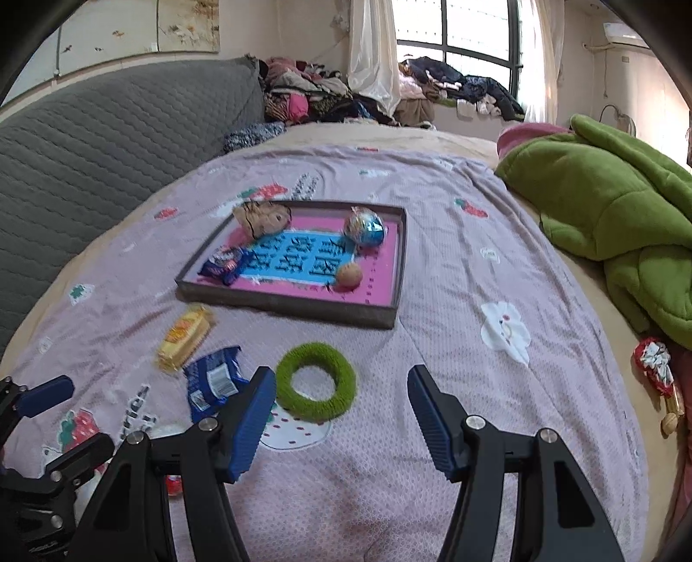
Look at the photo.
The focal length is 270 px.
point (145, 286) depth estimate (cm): 34.5
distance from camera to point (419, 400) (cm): 10.1
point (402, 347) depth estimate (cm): 26.7
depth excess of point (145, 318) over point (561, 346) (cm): 5.8
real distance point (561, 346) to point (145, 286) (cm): 60.5
